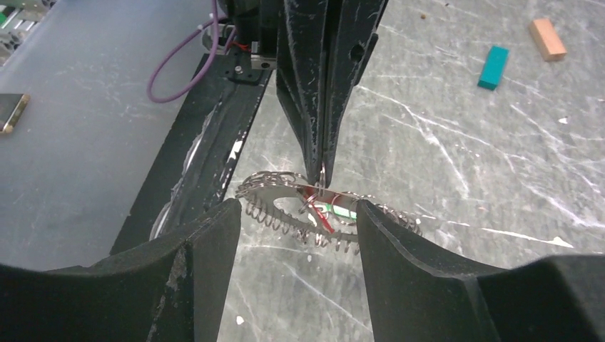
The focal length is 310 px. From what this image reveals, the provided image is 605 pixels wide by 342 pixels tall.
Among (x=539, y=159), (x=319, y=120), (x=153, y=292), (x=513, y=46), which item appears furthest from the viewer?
(x=513, y=46)

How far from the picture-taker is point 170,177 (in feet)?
1.43

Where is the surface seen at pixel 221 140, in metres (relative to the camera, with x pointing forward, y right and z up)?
(0.458, -0.128, 0.044)

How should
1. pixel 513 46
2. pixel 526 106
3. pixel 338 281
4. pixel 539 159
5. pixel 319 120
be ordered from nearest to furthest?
pixel 319 120 < pixel 338 281 < pixel 539 159 < pixel 526 106 < pixel 513 46

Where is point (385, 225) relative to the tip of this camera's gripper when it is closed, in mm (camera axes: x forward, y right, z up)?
(-42, 33, -1)

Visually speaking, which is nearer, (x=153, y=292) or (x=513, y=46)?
(x=153, y=292)

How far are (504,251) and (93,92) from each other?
2.153 feet

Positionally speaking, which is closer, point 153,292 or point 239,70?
point 153,292

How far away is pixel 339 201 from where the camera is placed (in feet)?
0.63

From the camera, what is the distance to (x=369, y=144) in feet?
1.43

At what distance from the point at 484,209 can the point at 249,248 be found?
300 mm

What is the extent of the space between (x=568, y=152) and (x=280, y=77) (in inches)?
16.52

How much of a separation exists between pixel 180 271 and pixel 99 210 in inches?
16.96

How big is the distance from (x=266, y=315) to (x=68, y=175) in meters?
0.36

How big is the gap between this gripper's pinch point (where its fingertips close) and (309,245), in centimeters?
24.8

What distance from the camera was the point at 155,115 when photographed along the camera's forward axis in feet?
1.59

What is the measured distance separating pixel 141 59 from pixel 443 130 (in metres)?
0.52

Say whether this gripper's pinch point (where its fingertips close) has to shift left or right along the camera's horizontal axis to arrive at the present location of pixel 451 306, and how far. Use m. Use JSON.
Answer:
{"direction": "right", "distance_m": 0.029}

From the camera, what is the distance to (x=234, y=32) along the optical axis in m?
0.52

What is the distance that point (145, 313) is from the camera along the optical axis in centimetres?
6.3

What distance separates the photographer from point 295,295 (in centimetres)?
36.2

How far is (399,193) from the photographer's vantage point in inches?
15.89

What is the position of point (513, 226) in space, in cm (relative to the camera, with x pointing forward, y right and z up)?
(37.4, 25.0, -7.0)

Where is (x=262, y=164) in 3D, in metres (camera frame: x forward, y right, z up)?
(0.438, -0.064, 0.008)

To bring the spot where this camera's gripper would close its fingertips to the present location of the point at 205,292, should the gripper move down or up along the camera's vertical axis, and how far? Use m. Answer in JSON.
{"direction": "down", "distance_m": 0.021}

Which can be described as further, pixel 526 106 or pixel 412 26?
pixel 412 26

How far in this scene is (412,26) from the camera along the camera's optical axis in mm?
526
